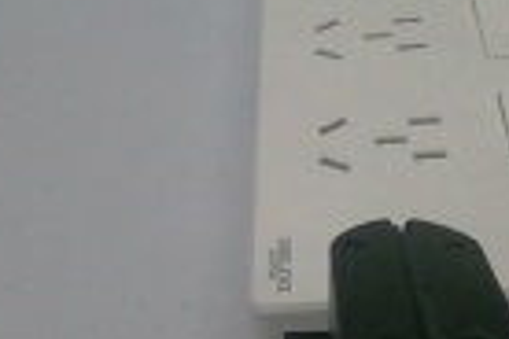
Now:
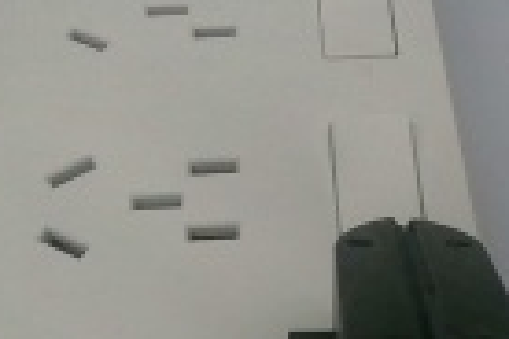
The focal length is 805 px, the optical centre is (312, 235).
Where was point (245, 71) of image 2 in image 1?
out of view
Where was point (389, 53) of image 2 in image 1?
out of view
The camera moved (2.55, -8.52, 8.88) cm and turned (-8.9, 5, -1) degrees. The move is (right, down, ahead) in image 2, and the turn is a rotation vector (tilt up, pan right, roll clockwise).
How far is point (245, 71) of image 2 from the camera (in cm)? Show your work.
Match in image 1: out of view, so can't triangulate
Depth ≈ 14.2 cm
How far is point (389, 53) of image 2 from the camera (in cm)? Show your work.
Match in image 1: out of view, so can't triangulate
Depth ≈ 14.4 cm
